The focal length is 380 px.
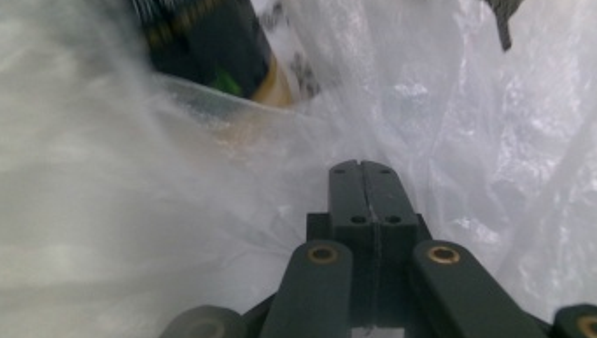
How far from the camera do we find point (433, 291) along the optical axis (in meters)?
0.060

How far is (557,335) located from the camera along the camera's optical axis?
5.2cm

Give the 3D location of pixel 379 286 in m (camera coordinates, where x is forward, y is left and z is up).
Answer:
(0.078, -0.017, -0.024)

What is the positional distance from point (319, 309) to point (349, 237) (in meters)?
0.024

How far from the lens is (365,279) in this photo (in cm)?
7.9

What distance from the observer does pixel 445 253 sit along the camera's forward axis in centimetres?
7.0

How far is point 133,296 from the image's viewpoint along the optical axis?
0.135m

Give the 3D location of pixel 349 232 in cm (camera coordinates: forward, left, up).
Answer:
(7.9, -1.1, -1.3)

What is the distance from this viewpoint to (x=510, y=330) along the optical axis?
5.1 centimetres

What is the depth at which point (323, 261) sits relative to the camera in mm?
68

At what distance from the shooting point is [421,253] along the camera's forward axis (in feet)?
0.225

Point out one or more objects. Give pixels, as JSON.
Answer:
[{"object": "plastic bag", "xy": [513, 135]}]
